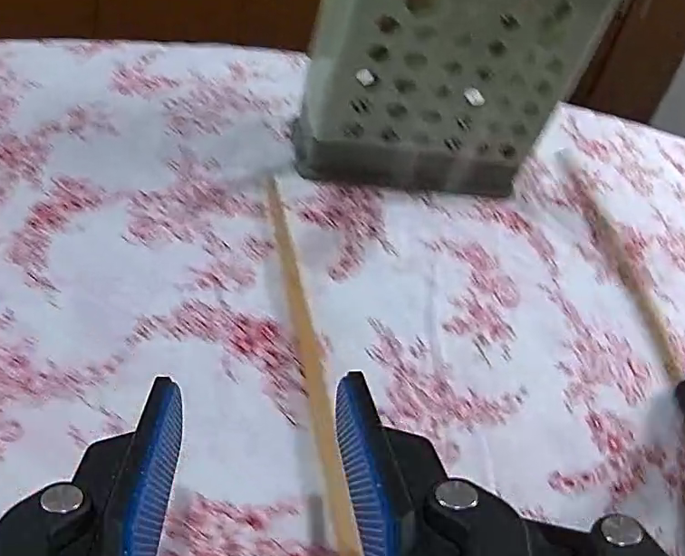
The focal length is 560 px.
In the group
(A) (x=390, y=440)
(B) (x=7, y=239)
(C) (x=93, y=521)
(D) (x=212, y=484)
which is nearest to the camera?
(C) (x=93, y=521)

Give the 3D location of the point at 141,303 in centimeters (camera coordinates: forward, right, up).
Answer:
(19.9, -7.4, -1.0)

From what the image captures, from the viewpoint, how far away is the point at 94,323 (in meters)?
0.187

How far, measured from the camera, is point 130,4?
1187mm

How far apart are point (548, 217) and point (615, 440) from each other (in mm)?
142

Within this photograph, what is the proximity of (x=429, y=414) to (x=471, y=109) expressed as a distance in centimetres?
14.6

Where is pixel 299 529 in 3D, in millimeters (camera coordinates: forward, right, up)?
(160, -11, -77)

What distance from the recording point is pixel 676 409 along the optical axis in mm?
237

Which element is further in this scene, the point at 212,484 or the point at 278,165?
the point at 278,165

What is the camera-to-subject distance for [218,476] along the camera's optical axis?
0.164m

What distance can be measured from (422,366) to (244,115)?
0.562ft

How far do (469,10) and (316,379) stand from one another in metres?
0.163

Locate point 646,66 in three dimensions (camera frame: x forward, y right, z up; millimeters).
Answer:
(1644, 1086, 705)

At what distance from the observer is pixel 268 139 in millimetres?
288

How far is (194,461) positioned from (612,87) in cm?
194.7

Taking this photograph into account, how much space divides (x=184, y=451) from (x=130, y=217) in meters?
0.109

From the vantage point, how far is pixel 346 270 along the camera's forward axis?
239 millimetres

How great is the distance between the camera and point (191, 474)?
0.162 meters

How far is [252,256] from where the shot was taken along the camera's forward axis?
23.0 centimetres

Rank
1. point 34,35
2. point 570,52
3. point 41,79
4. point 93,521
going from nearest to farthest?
point 93,521, point 570,52, point 41,79, point 34,35

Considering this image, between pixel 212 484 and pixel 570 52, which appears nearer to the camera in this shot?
pixel 212 484

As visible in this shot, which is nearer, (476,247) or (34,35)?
(476,247)

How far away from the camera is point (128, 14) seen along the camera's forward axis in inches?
47.45
